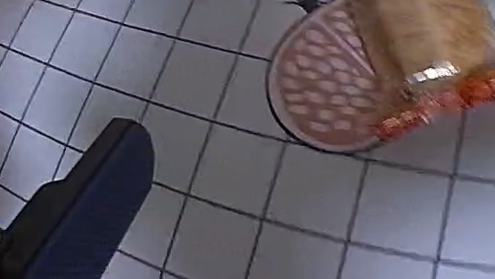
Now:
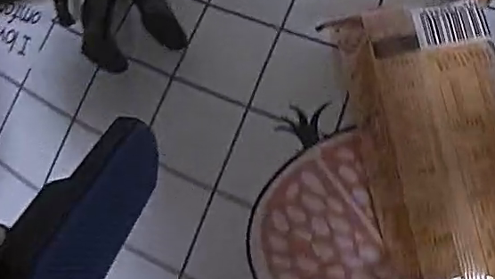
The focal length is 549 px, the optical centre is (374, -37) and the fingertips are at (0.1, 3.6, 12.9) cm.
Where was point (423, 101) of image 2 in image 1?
out of view
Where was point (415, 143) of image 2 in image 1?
out of view
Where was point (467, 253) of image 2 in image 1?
[435, 48]
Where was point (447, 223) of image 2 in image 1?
[416, 25]
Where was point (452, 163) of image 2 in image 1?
out of view
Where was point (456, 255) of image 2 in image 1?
[426, 48]
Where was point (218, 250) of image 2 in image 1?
[243, 96]
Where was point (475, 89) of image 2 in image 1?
out of view
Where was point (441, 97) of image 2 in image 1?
out of view
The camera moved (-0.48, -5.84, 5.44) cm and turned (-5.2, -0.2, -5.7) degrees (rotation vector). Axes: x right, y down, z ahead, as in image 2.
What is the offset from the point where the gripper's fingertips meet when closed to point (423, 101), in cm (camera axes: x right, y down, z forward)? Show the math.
Same point in image 1: out of view, so can't triangulate
Estimated depth ≈ 14.0 cm
Right of the camera = (x - centre x) * depth / focal length = (423 - 374) * 14.0 / 549 = 1.2 cm
Down from the camera = (y - centre y) * depth / focal length = (101 - (-37)) * 14.0 / 549 = 3.5 cm
From the fingertips = (right, down, depth) - fingertips = (1.2, 3.5, 14.0) - (0.1, 3.6, 12.9) = (1.1, -0.1, 1.1) cm
If I closed now, would that point be between the fingertips? maybe
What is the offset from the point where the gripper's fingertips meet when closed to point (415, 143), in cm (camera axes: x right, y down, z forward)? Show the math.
Same point in image 1: out of view, so can't triangulate
Estimated depth ≈ 13.5 cm
Right of the camera ≈ 1.0 cm
Down from the camera ≈ 4.6 cm
From the fingertips = (right, down, depth) - fingertips = (1.0, 4.6, 13.5) - (0.1, 3.6, 12.9) = (0.9, 1.0, 0.6) cm
If I closed now, would that point be between the fingertips? maybe
